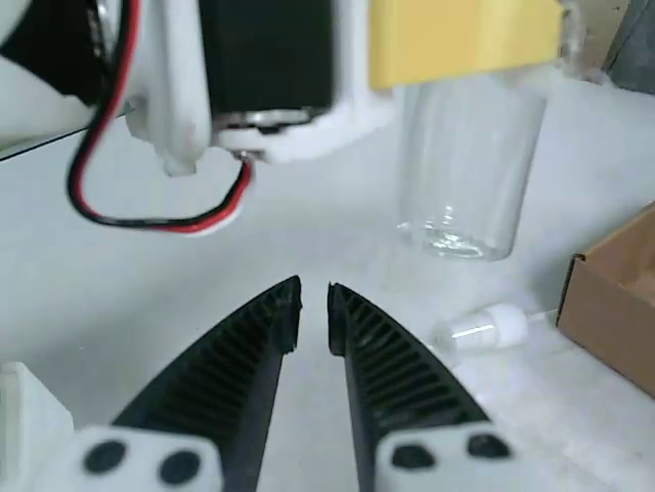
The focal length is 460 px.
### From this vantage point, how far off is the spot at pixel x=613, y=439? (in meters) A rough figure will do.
about 0.21 meters

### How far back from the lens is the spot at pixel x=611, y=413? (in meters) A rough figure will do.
about 0.22 meters

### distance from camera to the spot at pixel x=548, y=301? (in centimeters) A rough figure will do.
about 27 centimeters

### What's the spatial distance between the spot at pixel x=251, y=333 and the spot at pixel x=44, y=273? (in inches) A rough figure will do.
about 13 inches

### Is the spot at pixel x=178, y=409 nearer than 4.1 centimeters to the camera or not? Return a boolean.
false

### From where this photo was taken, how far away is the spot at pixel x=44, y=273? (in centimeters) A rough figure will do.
about 36 centimeters

